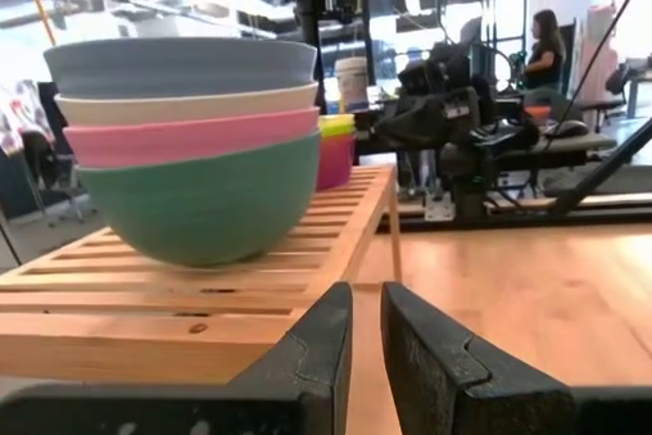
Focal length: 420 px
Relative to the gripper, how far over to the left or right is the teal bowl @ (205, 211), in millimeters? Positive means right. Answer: -72
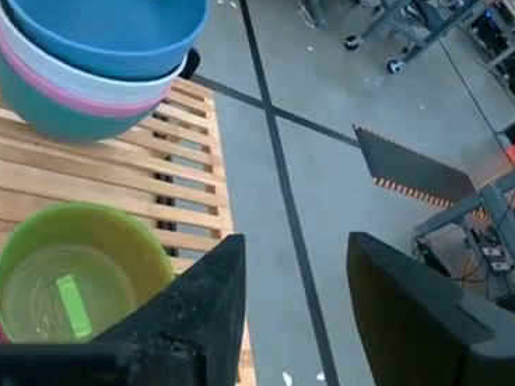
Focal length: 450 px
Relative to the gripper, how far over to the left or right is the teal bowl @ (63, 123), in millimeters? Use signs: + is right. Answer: -157
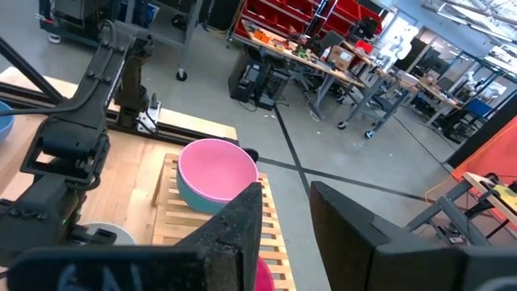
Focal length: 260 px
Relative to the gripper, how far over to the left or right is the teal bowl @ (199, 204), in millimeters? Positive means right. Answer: -115
